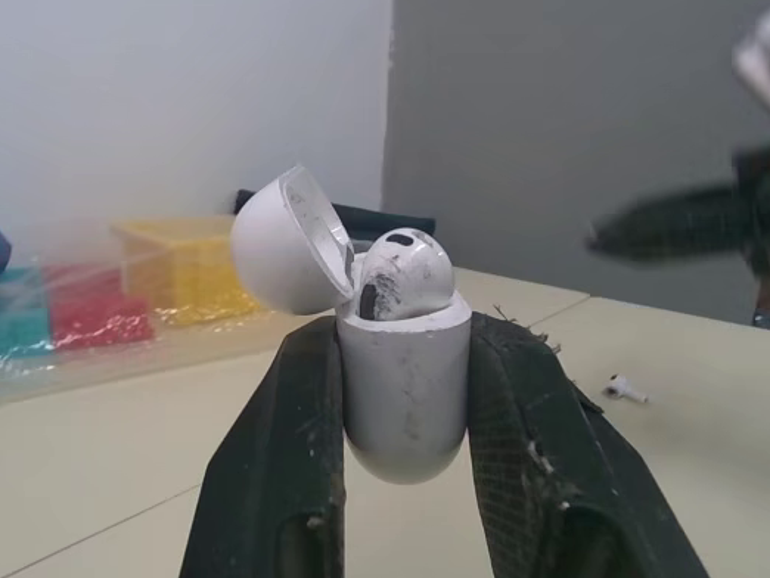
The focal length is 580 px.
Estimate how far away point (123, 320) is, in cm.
44.9
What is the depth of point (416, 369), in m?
0.080
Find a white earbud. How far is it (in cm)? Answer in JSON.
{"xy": [407, 280], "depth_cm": 8.2}
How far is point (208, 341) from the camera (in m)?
0.448
